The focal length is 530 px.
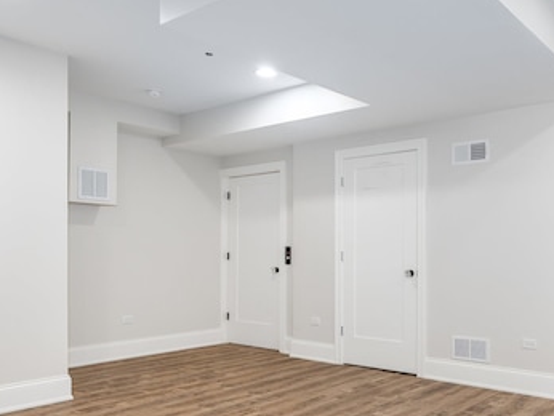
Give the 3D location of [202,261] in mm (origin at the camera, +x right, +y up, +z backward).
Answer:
(-926, -718, -7153)

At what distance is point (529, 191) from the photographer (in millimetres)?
4295

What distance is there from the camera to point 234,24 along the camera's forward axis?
316cm

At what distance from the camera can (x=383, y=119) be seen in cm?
503

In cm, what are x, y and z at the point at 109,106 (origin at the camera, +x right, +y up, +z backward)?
(-170, 105, -610)

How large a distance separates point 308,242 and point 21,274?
290 centimetres

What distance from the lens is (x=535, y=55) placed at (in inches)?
126

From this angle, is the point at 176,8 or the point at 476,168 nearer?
the point at 176,8

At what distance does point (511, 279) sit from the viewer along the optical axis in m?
4.34

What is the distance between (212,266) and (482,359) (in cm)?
389

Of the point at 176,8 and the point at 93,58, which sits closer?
the point at 176,8

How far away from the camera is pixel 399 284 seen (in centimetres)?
522

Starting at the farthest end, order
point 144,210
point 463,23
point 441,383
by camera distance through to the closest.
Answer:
point 144,210, point 441,383, point 463,23

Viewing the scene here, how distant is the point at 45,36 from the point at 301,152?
2810 mm

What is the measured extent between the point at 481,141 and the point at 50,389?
13.7 feet

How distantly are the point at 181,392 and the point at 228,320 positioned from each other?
8.53 ft

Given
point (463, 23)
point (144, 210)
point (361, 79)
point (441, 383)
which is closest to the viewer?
point (463, 23)

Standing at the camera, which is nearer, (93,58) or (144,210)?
(93,58)

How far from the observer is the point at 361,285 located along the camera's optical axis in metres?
5.56

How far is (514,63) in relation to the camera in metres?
3.37

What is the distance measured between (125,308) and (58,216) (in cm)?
205

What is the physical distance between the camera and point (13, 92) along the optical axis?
177 inches

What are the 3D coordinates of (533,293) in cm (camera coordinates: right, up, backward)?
(219, -73, -419)
